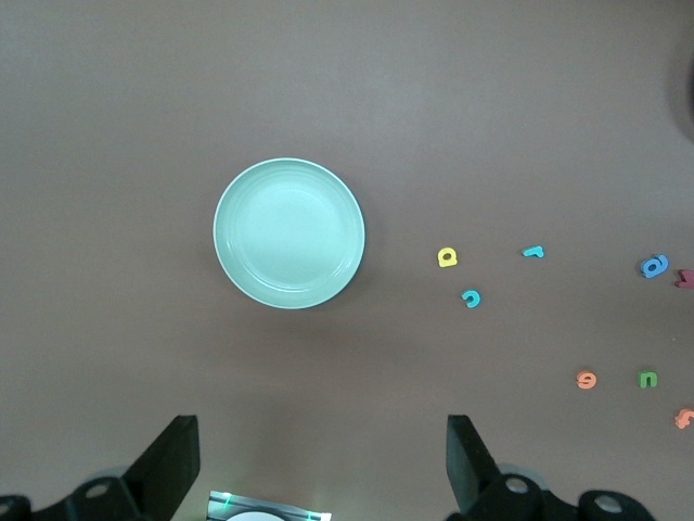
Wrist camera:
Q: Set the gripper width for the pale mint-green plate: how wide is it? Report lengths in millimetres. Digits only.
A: 197
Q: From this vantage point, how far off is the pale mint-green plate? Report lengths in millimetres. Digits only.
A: 566
